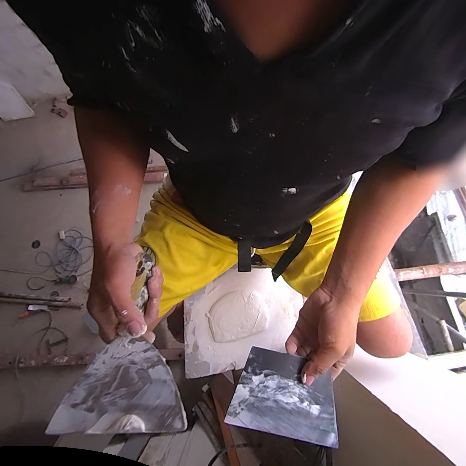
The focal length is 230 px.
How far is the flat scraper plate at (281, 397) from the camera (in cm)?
31.9
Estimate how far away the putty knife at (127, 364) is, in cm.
29.4
